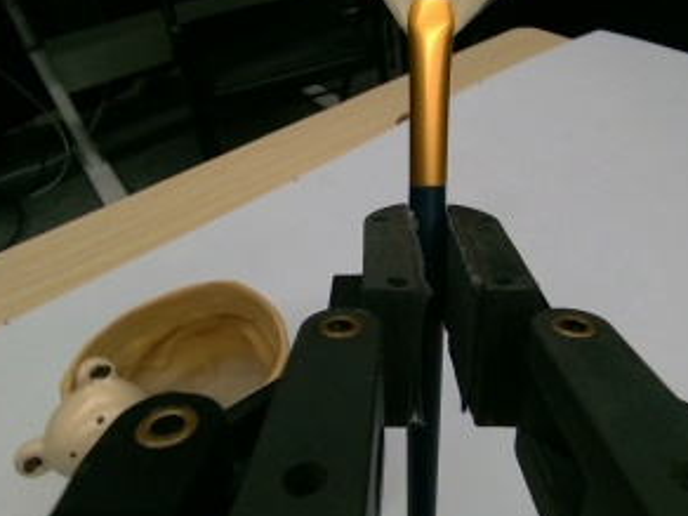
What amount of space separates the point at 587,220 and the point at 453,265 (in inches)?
10.41

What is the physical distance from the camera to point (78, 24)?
135.8 centimetres

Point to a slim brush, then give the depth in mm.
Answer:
(430,109), 90 mm

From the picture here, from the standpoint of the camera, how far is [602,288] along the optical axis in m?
0.276

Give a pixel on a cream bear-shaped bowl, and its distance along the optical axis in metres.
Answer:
(182, 361), 0.228 metres

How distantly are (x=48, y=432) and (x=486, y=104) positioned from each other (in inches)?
15.34

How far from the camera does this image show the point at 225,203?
0.388 metres

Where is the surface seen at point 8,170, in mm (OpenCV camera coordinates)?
(-969, -254, 1576)

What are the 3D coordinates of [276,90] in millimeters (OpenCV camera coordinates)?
(-136, -346, 1071)

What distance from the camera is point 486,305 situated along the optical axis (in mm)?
76

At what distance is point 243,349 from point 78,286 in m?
0.172

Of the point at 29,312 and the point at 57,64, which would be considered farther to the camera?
the point at 57,64

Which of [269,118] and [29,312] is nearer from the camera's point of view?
[29,312]

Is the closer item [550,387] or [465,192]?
[550,387]

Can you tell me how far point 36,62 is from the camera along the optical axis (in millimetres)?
1313

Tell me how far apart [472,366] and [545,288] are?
8.67 inches

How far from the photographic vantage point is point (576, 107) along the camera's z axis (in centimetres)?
41.3

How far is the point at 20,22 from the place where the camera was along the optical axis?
1250 millimetres

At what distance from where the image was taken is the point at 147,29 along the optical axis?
1381 millimetres
